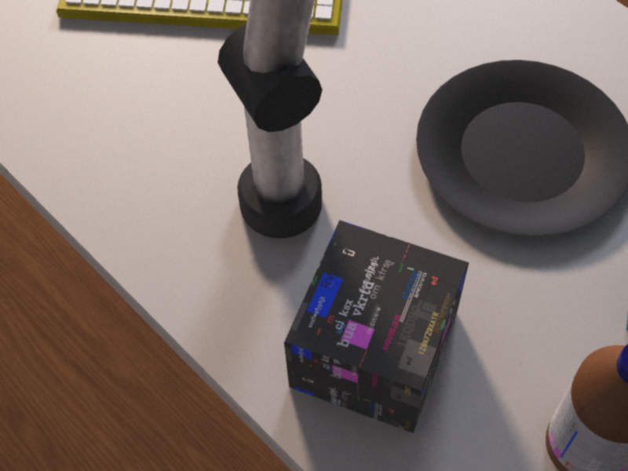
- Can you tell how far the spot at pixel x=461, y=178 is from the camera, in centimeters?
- 92.6 cm
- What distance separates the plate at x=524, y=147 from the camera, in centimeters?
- 94.8 cm
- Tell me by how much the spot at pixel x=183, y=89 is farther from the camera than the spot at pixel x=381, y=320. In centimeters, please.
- 23.9 cm
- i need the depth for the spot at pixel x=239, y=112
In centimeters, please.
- 98.2 cm
